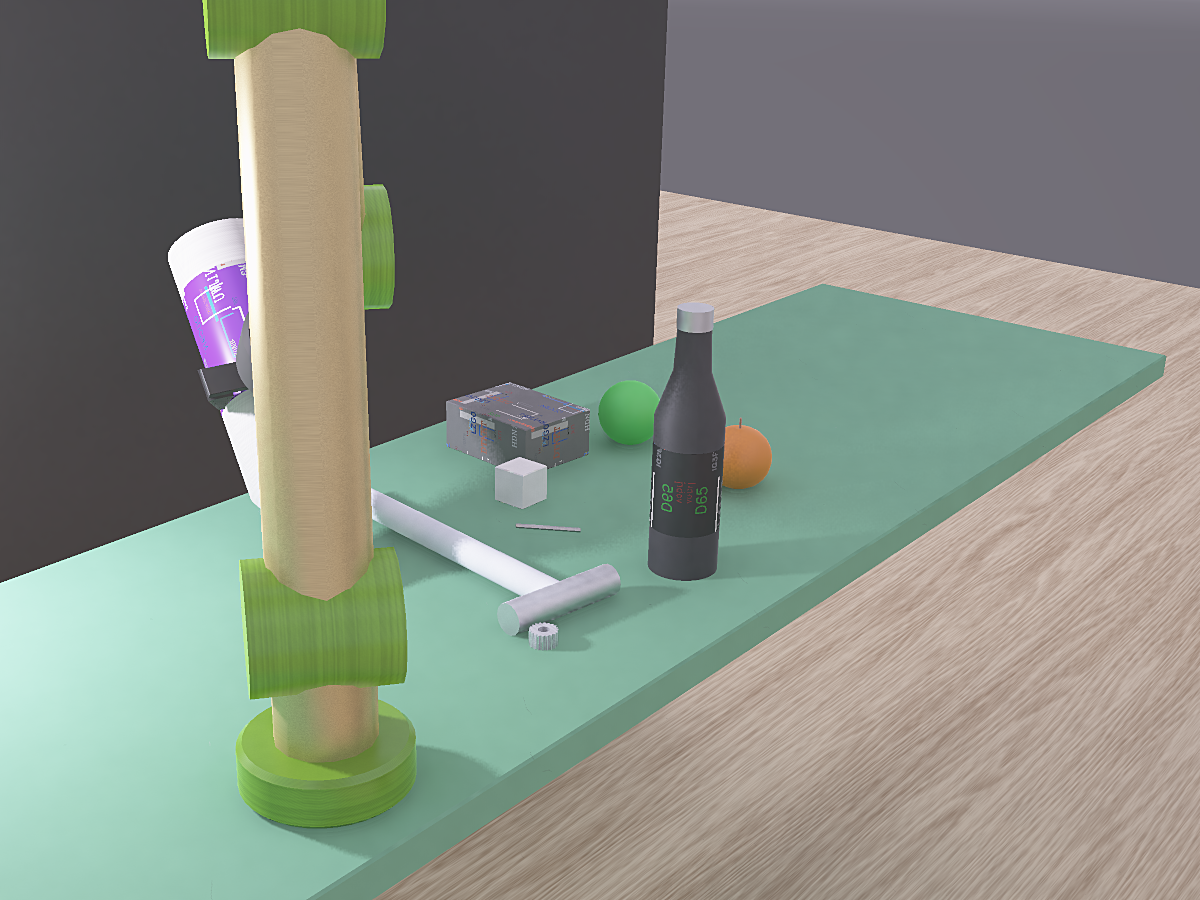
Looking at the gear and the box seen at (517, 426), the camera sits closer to the gear.
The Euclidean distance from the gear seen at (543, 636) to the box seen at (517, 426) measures 0.37 m.
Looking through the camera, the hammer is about 1.27 m away.
